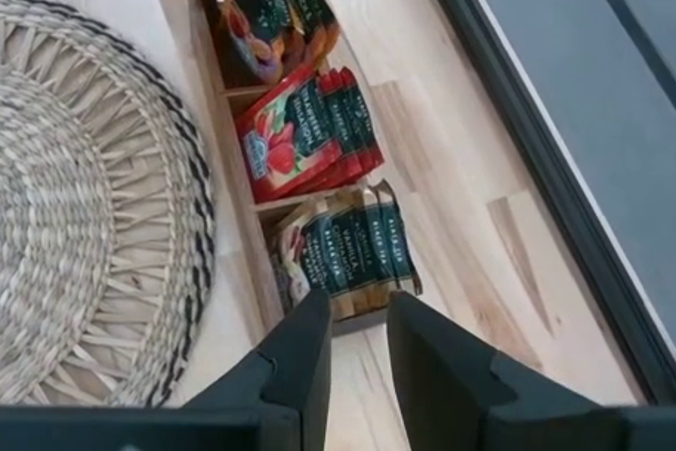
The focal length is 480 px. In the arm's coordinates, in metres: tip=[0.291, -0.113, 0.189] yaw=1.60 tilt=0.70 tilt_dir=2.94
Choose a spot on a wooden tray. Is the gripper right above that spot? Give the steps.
Wooden tray: at (234, 86)
Going straight down, the gripper lands at: (269, 358)
Offset right in the image ≈ -0.032 m
Offset up in the image ≈ 0.170 m
Image right, in the arm's axes = (cos(yaw), sin(yaw)) = (cos(1.60), sin(1.60)) = (-0.029, 1.000)
Image up, in the arm's axes = (-sin(yaw), cos(yaw)) = (-1.000, -0.029)
Move = offset right · image right + offset up · image up = -0.032 · (-0.029, 1.000) + 0.170 · (-1.000, -0.029) = (-0.169, -0.037) m
Target = tip + move = (0.291, -0.113) + (-0.169, -0.037) = (0.122, -0.150) m
Length of the move = √((-0.169)² + (-0.037)²) = 0.173 m
Lined up (within 0.02 m)? 0.173 ≥ 0.02, so no
